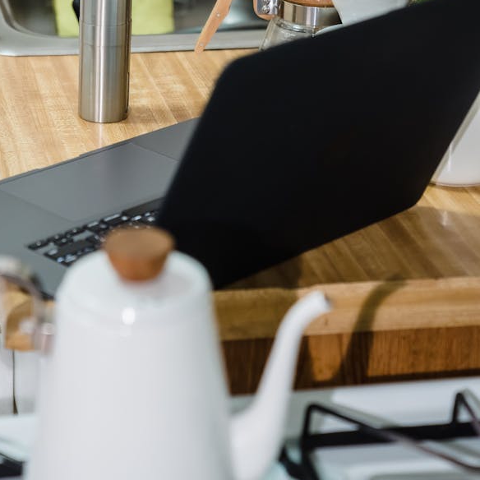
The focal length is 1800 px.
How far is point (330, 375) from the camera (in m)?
1.57
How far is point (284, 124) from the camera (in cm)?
139.8
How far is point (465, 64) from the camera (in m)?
1.51
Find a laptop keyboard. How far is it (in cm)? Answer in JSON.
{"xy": [93, 233], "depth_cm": 159.9}
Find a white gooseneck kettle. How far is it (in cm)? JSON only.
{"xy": [146, 411], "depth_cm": 120.2}
